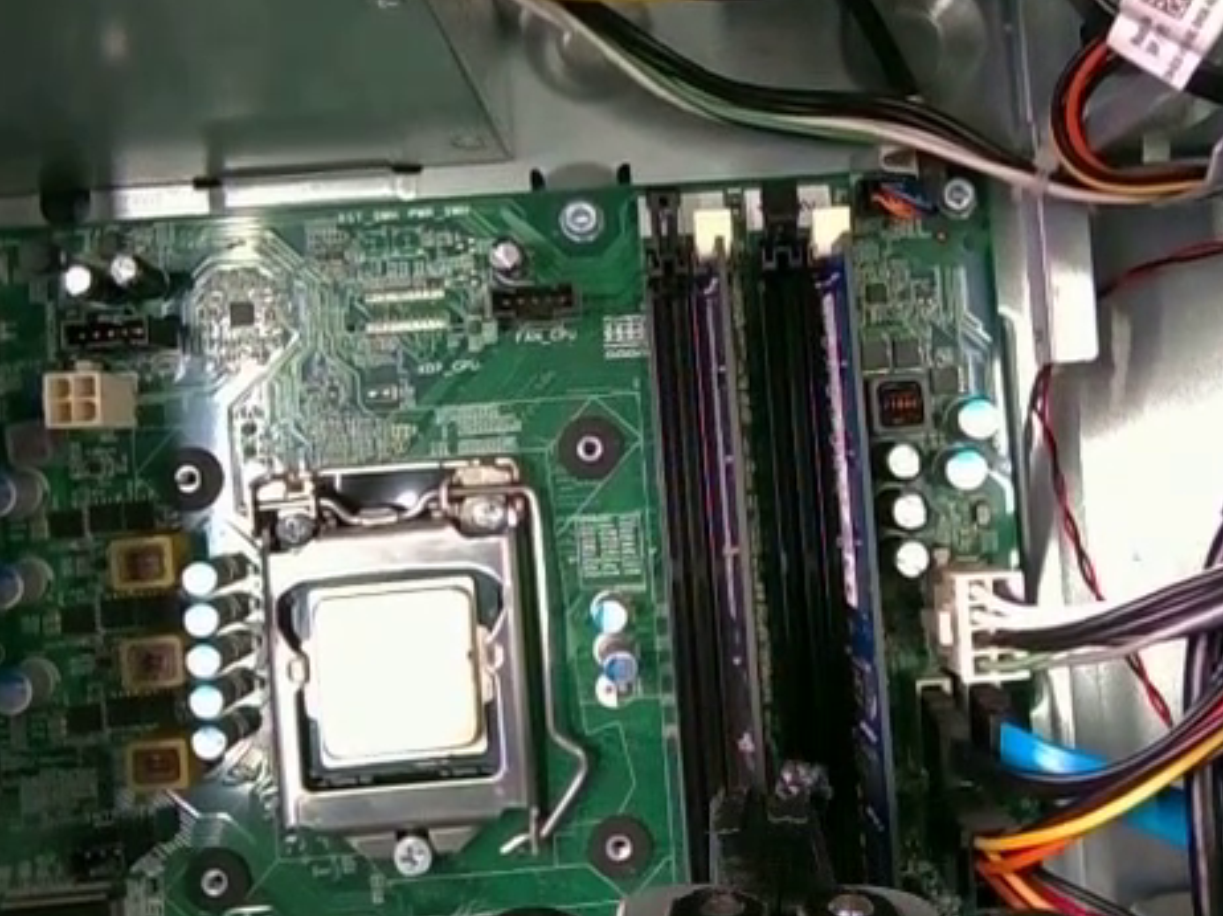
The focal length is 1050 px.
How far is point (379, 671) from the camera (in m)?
0.19
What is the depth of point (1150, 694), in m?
0.19
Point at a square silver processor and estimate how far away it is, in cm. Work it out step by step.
Pixel: (395, 694)
Edge pixels: (386, 583), (398, 760)
Span in the image = sqrt((398 - 386)**2 + (760 - 583)**2) = 177 px
Actual span ~ 3.2 cm
Distance = focal length * actual span / span in the image = 1050 * 3.2 / 177 = 19.0 cm
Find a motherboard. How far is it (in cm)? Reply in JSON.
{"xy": [348, 575], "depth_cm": 19.1}
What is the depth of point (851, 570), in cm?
18.0
